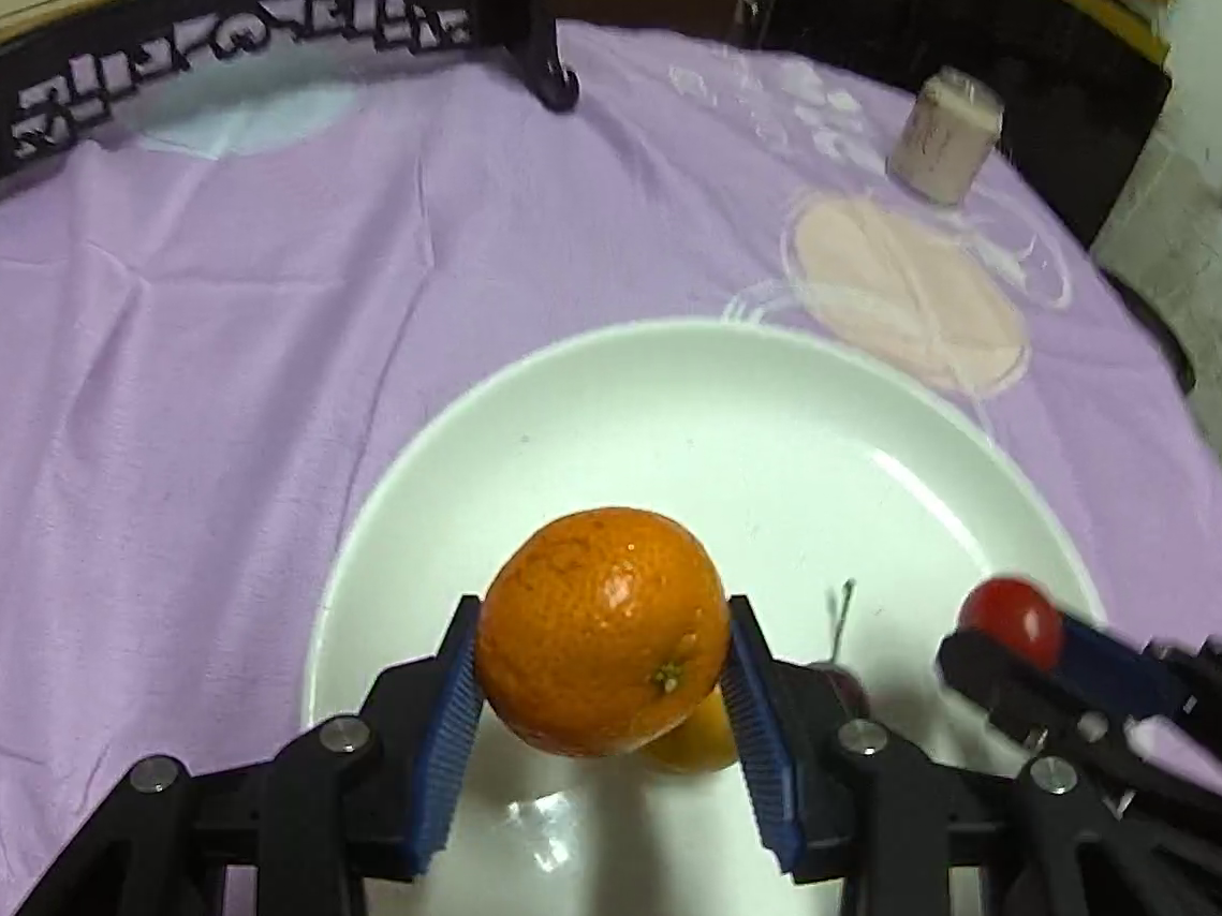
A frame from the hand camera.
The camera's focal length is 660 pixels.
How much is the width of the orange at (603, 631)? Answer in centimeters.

Approx. 3.9 centimetres

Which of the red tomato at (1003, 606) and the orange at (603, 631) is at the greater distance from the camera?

The red tomato

